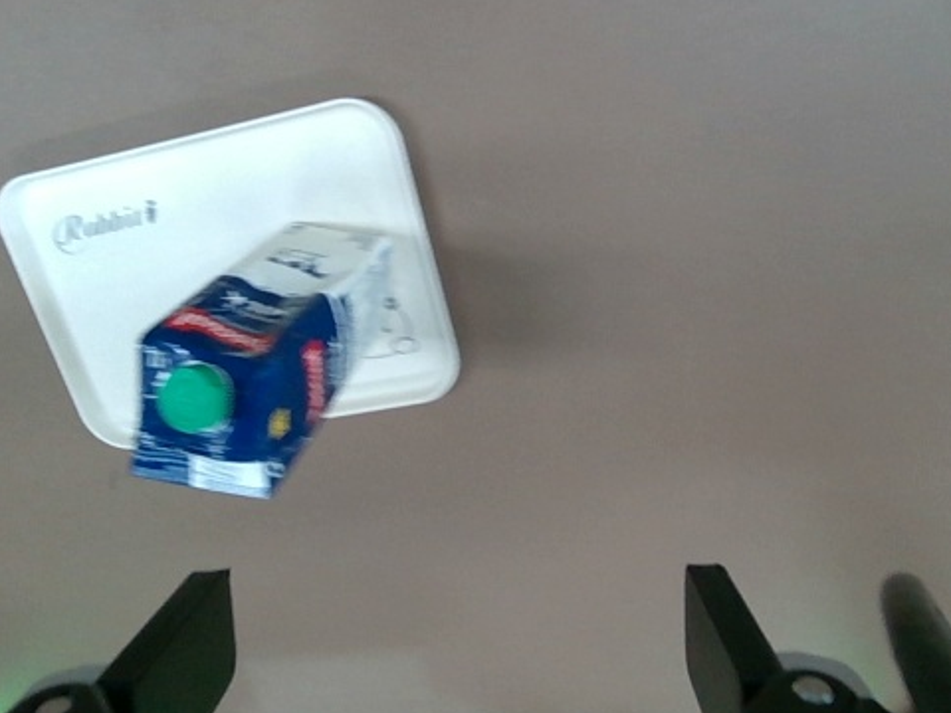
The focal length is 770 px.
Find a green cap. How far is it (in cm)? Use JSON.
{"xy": [195, 401], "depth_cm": 34.6}
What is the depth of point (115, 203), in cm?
53.8
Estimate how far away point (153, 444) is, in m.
0.362
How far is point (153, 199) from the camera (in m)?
0.533
